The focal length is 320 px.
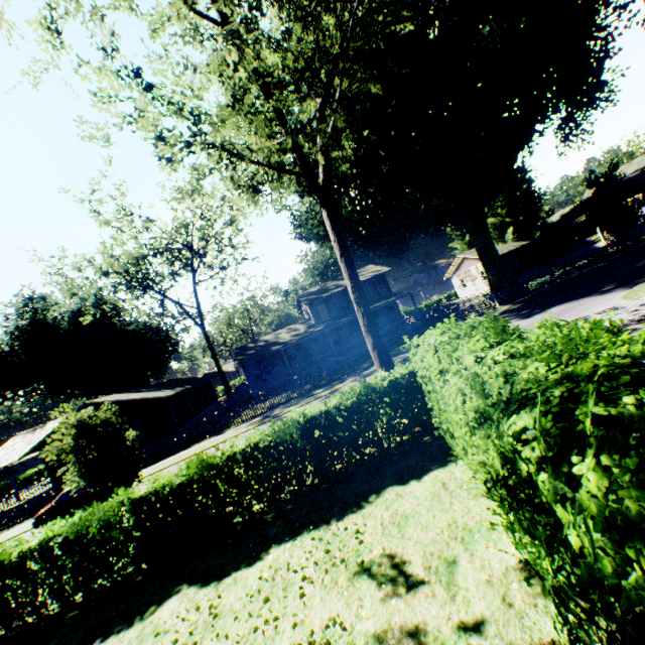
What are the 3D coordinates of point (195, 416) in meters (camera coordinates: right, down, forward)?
(-14.33, 10.59, 36.25)

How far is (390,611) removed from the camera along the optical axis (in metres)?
4.73

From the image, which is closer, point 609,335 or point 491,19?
point 609,335

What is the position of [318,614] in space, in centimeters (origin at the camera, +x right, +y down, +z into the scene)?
(-6, 463, 512)

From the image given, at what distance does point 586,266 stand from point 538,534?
117ft

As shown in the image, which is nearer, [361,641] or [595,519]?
[595,519]

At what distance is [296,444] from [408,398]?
363 cm

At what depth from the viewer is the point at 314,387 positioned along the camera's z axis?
2641 cm

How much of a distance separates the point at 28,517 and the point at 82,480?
19992 mm

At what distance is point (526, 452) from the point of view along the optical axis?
272cm

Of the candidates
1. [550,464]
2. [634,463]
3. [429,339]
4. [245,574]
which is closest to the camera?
[634,463]

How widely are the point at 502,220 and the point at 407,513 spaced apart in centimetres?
4594

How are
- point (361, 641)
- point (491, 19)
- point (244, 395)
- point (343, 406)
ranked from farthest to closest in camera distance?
point (244, 395) → point (491, 19) → point (343, 406) → point (361, 641)

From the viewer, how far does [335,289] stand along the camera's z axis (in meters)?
38.8

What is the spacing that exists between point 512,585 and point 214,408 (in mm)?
44909

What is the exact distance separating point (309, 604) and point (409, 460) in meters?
4.39

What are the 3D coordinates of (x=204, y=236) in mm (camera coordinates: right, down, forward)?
(-14665, -10671, 39938)

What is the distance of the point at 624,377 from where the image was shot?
271 cm

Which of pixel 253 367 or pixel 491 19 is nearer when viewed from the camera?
pixel 491 19

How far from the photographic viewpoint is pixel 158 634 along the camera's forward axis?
20.6 feet

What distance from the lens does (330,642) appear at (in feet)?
15.1

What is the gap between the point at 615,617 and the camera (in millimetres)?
2059

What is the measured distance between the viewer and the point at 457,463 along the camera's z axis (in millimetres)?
7461
